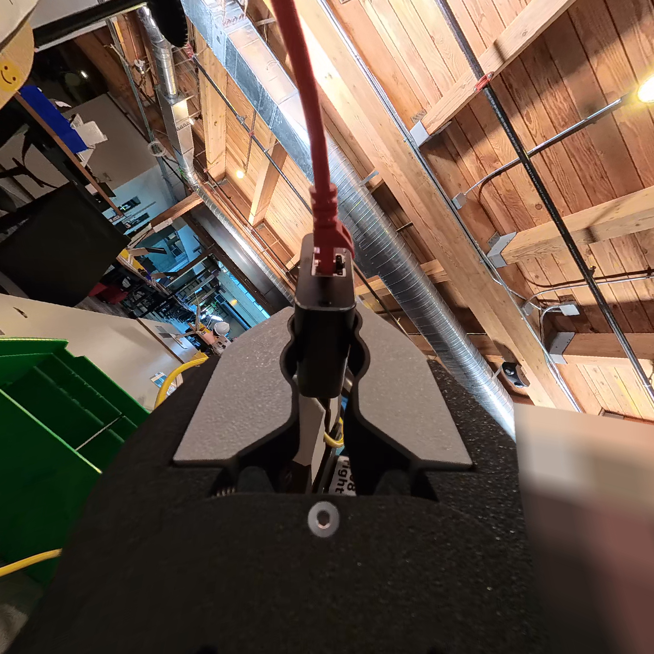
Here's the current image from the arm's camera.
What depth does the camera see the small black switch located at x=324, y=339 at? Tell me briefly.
Approximately 106 mm.
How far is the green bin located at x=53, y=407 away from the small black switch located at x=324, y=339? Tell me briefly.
The distance is about 521 mm.
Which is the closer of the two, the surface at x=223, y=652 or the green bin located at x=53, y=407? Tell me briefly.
Closer: the surface at x=223, y=652
